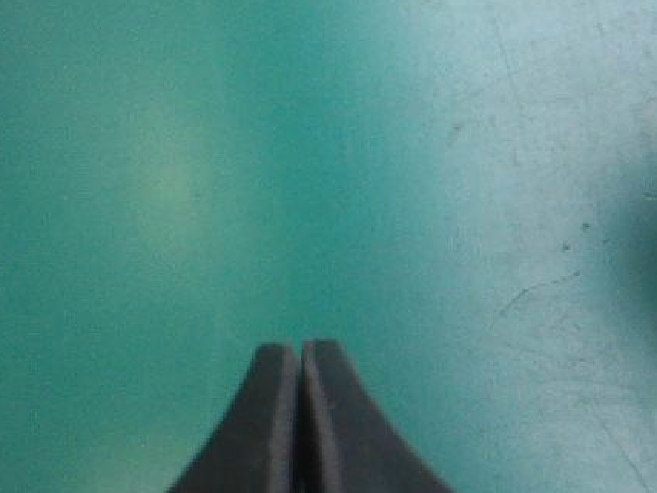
The point at x=510, y=367 is at a depth of 13.0 in.
From the lens, the point at x=238, y=275 is about 14.6 in away.
From the look of it, the point at x=399, y=472 is 3.2 in from the camera.
The distance separating the point at x=238, y=275 and the point at x=399, y=472 is roughly 11.6 in.
Comparing the point at x=630, y=63 and the point at x=241, y=415, the smaller distance from the camera belongs to the point at x=241, y=415.
